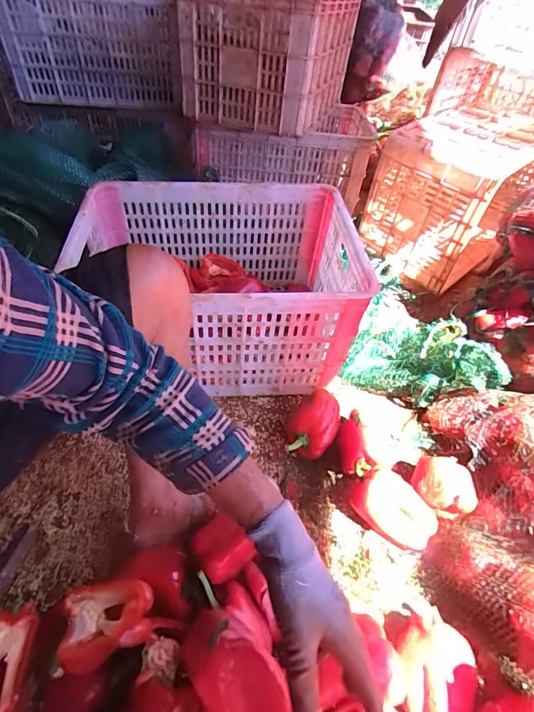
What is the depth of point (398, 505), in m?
0.577
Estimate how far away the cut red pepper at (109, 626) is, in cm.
44.2
